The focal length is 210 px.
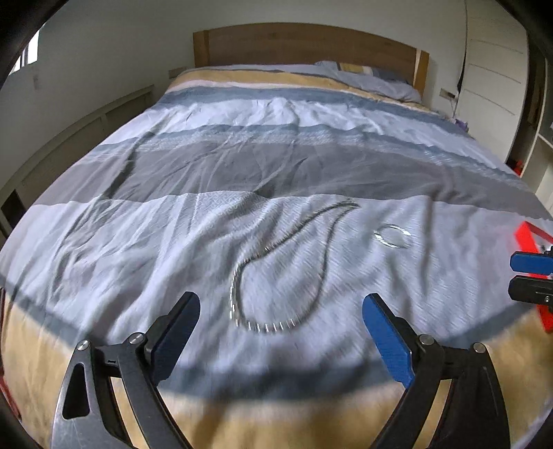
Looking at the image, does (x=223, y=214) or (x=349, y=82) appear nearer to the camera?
(x=223, y=214)

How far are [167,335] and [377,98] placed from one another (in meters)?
1.29

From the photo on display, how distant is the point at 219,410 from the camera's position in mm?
94

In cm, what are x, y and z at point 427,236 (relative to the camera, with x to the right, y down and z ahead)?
(16.5, 0.2, 19.9)

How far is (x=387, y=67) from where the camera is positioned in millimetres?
1092

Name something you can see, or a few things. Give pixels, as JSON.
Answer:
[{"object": "small silver bracelet", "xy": [393, 235]}, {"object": "long silver necklace", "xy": [325, 255]}, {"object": "wooden headboard", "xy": [304, 45]}]

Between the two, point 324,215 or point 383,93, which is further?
point 383,93

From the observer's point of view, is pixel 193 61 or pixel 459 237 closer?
pixel 459 237

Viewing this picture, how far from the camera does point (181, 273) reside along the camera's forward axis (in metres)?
0.16

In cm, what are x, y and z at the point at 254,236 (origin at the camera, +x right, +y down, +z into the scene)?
(-2.4, 0.1, 19.4)

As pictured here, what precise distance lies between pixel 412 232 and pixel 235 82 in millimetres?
1128

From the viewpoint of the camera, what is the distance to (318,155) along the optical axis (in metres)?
0.31

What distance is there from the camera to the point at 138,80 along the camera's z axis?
1050 mm

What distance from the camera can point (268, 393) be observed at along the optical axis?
105mm

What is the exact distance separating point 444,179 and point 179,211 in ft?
1.42

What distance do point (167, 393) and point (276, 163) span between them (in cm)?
29.2

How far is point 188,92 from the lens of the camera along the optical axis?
795 millimetres

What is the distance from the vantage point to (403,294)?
0.507ft
